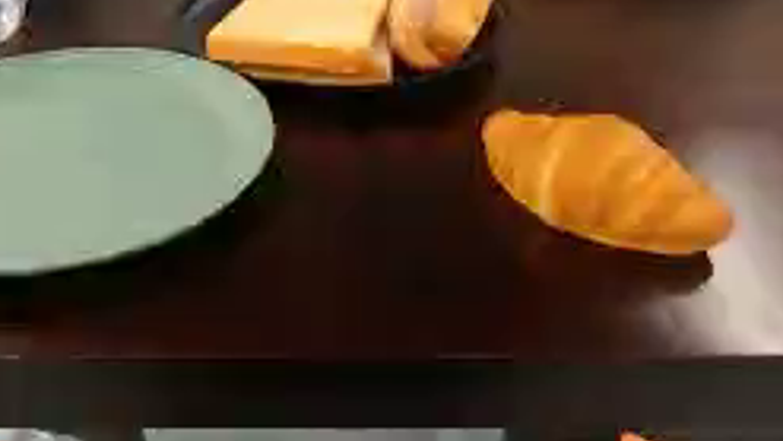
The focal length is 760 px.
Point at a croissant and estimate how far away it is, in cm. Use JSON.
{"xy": [603, 179], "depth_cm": 37.5}
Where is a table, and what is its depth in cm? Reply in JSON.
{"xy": [385, 322], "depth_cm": 34.5}
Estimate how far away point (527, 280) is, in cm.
36.5
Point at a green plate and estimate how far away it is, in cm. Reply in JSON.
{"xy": [52, 160], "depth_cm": 44.4}
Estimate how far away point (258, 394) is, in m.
0.341
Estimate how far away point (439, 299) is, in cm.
35.5
